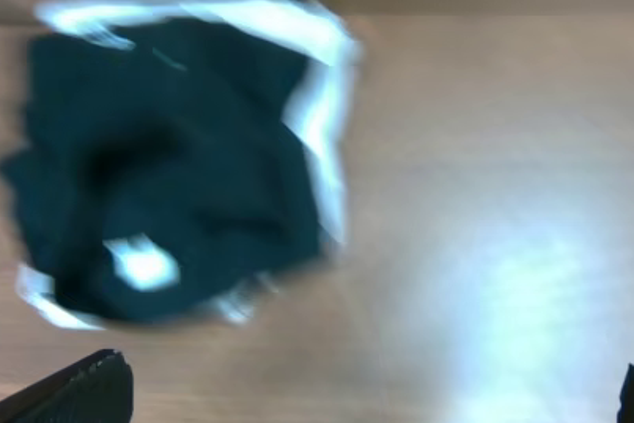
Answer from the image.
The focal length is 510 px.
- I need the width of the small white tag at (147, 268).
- Somewhere near 3.4 cm.
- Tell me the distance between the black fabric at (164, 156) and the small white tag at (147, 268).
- Approximately 7.5 cm.
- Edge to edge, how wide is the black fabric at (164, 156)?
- Close to 22.7 cm.
